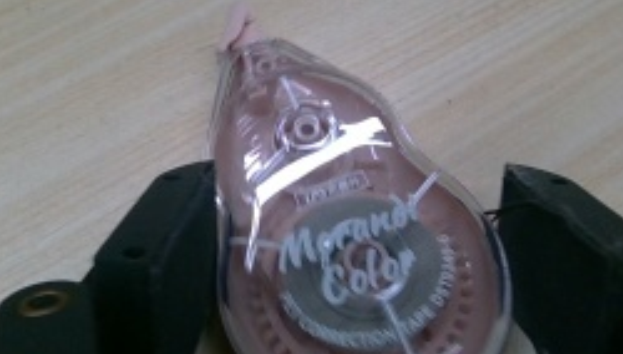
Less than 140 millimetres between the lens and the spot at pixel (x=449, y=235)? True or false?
true
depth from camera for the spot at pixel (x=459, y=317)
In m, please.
It's about 0.082 metres away.
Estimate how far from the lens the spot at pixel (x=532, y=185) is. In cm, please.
Its depth is about 8.6 centimetres.
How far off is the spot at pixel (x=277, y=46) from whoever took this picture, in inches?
Roughly 4.5 inches from the viewpoint.
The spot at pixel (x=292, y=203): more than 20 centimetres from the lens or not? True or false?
false
